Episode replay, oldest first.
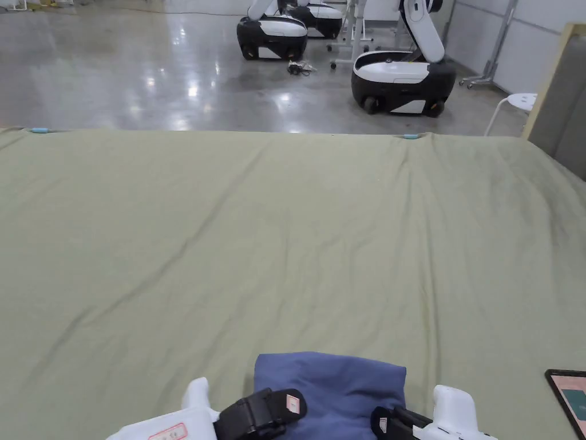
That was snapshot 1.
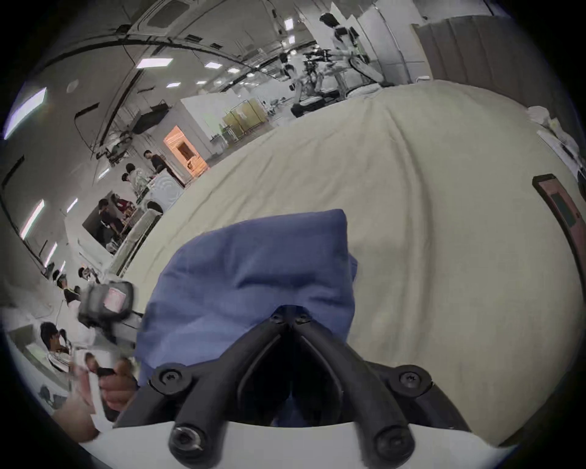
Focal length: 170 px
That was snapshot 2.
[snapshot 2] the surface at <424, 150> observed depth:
17 cm
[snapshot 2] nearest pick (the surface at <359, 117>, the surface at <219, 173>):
The surface at <359, 117>
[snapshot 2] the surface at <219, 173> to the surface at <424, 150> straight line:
74 cm
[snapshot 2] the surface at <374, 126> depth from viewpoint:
29 cm
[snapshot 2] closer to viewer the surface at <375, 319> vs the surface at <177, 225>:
The surface at <375, 319>
